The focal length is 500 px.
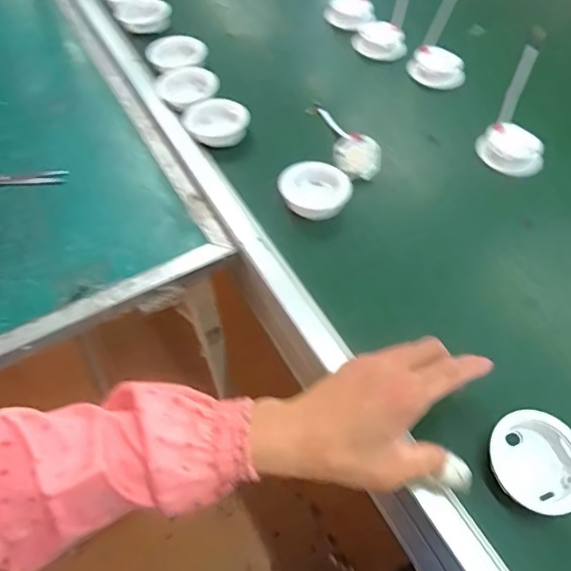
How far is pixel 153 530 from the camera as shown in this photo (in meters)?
1.04

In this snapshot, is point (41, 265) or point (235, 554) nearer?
point (41, 265)

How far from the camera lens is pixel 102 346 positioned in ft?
2.27

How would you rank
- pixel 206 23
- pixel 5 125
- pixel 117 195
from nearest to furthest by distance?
pixel 117 195 → pixel 5 125 → pixel 206 23

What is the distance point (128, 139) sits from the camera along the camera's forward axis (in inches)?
24.59

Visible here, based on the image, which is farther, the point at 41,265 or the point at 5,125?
the point at 5,125

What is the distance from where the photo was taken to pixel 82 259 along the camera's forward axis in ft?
1.73

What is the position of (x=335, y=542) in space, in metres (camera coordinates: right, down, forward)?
(0.099, 0.503, 0.997)

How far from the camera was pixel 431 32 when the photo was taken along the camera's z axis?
26.23 inches

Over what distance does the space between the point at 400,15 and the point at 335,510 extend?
2.981 ft

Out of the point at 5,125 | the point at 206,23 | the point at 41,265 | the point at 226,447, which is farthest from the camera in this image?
the point at 206,23

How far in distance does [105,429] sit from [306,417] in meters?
0.13

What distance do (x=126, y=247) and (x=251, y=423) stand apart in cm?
28.1

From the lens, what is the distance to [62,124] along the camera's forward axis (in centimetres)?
65.3

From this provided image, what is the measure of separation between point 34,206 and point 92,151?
9.8cm

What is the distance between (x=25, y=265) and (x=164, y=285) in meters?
0.15

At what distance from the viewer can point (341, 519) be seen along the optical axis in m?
1.01

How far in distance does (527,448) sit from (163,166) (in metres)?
0.48

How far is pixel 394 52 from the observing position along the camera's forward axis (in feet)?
2.35

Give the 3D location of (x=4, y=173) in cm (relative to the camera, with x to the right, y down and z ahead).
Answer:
(-32.6, -13.1, 59.4)

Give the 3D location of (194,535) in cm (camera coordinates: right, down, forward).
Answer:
(-18.2, 50.2, 104.2)

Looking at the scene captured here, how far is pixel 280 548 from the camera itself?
101.2 centimetres

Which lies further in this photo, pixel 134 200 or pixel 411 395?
pixel 134 200
